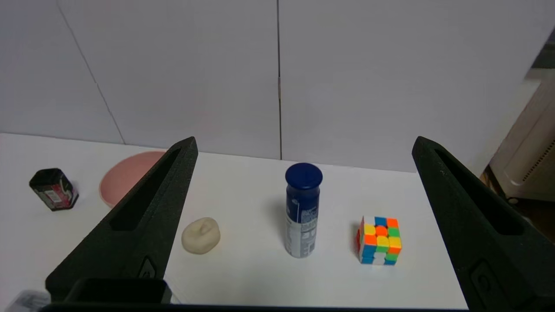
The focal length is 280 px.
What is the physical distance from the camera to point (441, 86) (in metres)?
0.487

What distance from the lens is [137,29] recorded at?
0.515 metres

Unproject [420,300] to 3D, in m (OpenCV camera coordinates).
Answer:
(0.209, 0.212, 0.414)

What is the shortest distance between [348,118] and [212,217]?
0.329 m

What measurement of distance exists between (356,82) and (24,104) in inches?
31.53

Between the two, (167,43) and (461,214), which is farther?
(167,43)

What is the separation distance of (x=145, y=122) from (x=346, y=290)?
22.16 inches

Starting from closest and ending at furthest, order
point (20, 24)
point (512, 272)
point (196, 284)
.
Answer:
1. point (512, 272)
2. point (196, 284)
3. point (20, 24)

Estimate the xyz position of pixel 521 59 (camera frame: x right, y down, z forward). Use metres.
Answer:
(0.379, -0.155, 0.438)

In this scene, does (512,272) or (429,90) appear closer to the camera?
(512,272)

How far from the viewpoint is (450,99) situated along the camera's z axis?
1.639 ft

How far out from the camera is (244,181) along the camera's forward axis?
611 millimetres

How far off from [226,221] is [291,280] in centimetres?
16.6

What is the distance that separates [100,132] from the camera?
0.713m

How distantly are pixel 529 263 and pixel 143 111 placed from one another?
700 millimetres

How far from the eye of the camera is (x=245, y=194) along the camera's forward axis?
582 millimetres

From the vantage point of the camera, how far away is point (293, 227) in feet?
1.356

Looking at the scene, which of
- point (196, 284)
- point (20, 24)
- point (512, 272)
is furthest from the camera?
point (20, 24)

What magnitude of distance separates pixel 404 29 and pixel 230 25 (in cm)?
28.4

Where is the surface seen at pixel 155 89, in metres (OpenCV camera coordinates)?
(-0.264, -0.146, 0.597)

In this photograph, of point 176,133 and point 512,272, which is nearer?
point 512,272

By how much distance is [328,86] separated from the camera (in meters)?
0.524

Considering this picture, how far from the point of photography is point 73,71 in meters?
0.605
